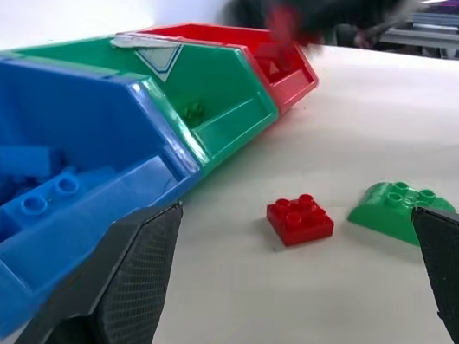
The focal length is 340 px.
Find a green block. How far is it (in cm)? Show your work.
Location: (383, 210)
Edges: (393, 237), (410, 189)
Span in the image = sqrt((410 - 393)^2 + (237 - 189)^2) = 51 px
Physical span ≈ 3.6 cm
Distance = focal length * physical span / span in the image = 340 * 3.6 / 51 = 24.0 cm
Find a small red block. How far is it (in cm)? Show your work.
Location: (300, 221)
Edges: (272, 225), (326, 213)
Span in the image = sqrt((326 - 272)^2 + (225 - 213)^2) = 55 px
Physical span ≈ 3.8 cm
Distance = focal length * physical span / span in the image = 340 * 3.8 / 55 = 23.5 cm
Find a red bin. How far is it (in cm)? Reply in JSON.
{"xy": [281, 65], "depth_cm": 34.5}
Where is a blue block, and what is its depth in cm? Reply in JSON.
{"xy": [36, 162], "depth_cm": 20.1}
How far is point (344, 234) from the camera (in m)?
0.237
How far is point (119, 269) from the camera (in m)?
0.063
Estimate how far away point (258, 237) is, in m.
0.231
